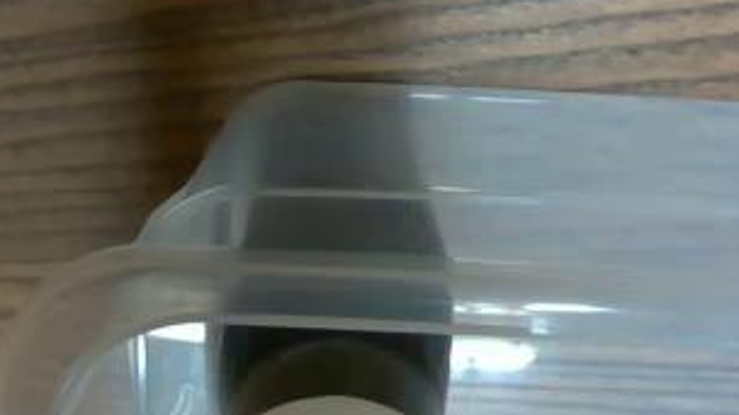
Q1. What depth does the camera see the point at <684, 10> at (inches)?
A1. 6.5 inches.

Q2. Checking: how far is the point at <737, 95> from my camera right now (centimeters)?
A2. 17.2 centimeters.

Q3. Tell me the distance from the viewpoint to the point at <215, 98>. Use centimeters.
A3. 17.0 centimeters.

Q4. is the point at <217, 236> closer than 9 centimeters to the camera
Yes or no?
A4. No.

